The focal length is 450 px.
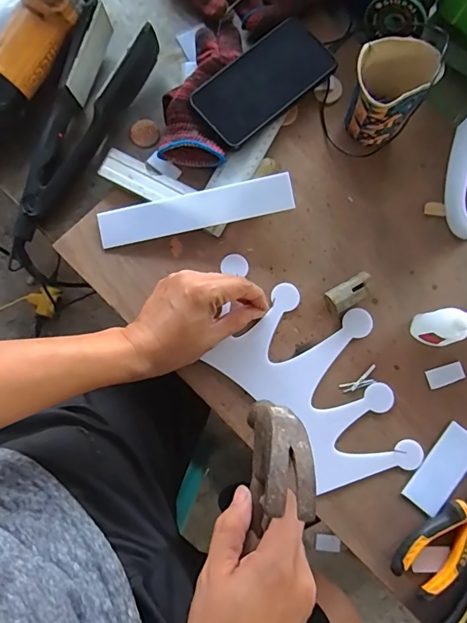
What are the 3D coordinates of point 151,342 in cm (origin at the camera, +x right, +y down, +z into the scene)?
(-7.4, 2.8, 40.6)

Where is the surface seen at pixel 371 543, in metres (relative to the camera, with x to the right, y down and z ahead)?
(0.135, 0.228, 0.445)

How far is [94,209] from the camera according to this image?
499mm

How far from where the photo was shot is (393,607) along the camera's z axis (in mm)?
1144

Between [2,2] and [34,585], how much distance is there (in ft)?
1.911

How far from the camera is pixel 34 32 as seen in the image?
0.491 m

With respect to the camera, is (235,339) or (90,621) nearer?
(90,621)

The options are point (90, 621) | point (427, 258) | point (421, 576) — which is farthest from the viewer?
point (427, 258)

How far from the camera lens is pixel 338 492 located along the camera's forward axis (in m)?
0.457

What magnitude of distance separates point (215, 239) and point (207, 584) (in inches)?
12.81

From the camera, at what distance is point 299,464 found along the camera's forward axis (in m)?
0.299

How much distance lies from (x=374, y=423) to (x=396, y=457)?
4.0 centimetres

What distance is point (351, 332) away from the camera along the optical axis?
1.581ft

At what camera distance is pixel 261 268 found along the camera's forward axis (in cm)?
49.2

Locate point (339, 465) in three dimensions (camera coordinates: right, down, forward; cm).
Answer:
(10.8, 15.6, 46.0)

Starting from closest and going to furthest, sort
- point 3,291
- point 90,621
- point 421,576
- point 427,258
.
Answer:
point 90,621, point 421,576, point 427,258, point 3,291

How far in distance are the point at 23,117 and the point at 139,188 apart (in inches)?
7.18

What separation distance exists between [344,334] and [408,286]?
9.0cm

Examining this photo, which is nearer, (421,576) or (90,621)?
(90,621)

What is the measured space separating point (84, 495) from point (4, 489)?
6.9cm

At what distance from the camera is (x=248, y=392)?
47.0 centimetres

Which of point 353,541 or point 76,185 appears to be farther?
point 76,185

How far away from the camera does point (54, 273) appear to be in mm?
1248
